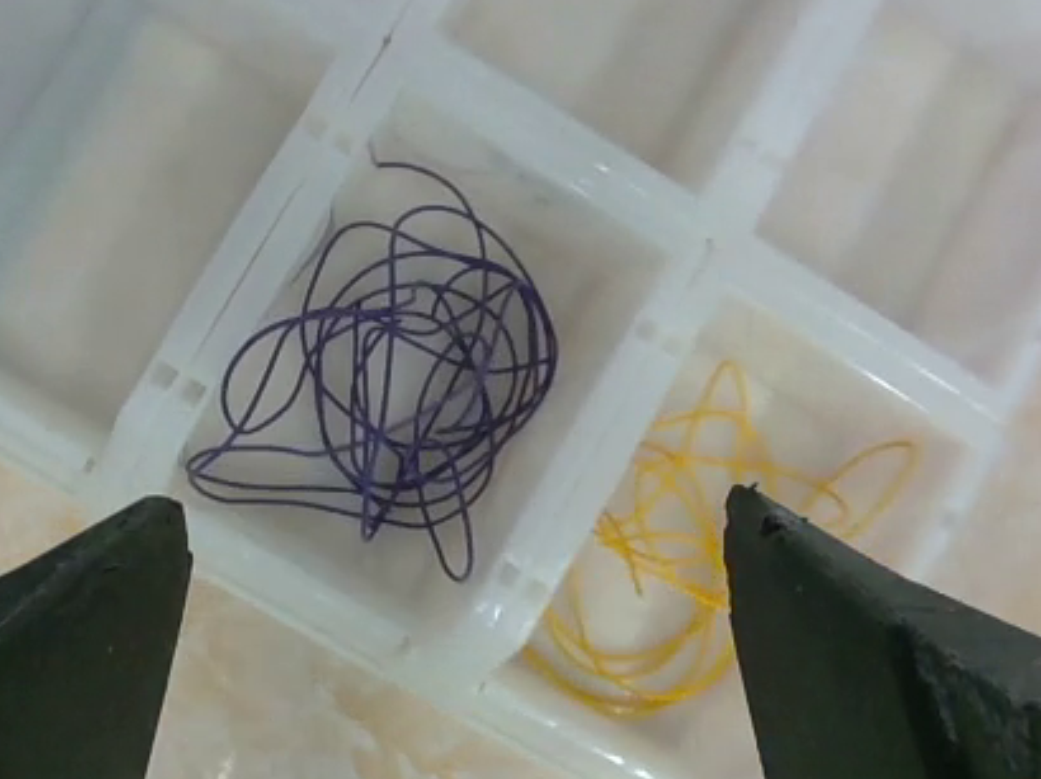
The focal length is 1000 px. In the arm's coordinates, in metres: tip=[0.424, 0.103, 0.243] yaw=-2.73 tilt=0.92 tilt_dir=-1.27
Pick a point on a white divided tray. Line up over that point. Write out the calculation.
White divided tray: pixel (382, 36)
Where the gripper would land: (369, 471)
Error right in the picture ≈ -0.002 m
Error up in the picture ≈ 0.136 m
Picture right, in the arm's axes = (cos(yaw), sin(yaw)) = (cos(-2.73), sin(-2.73)) = (-0.916, -0.400)
Picture up, in the arm's axes = (-sin(yaw), cos(yaw)) = (0.400, -0.916)
Move = error right × picture right + error up × picture up = -0.002 × (-0.916, -0.400) + 0.136 × (0.400, -0.916) = (0.056, -0.124) m
New position = tip + move = (0.424, 0.103) + (0.056, -0.124) = (0.480, -0.021) m
Length of the move = √(0.056² + (-0.124)²) = 0.136 m
Lined up before moving (within 0.02 m)? 0.136 ≥ 0.02, so no
